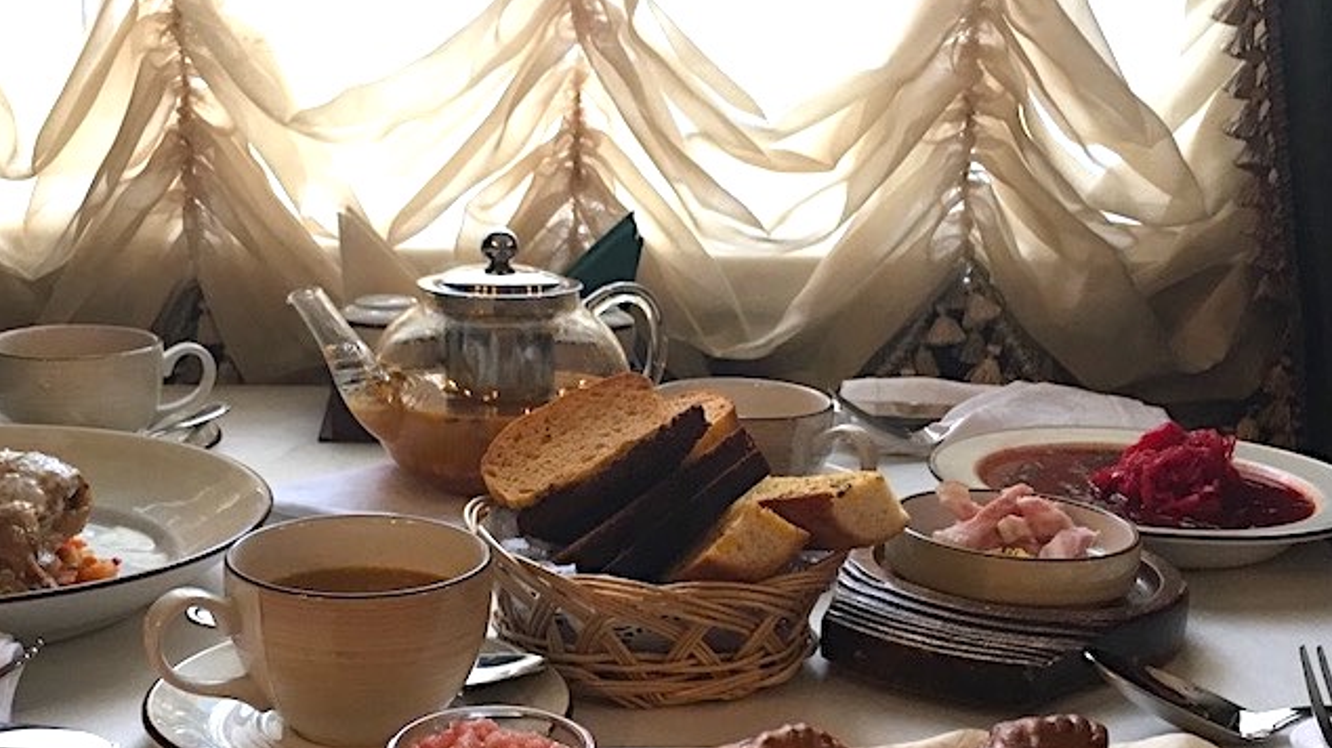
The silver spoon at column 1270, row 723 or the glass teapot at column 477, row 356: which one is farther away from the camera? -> the glass teapot
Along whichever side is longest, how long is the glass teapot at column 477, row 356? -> around 15.6 cm
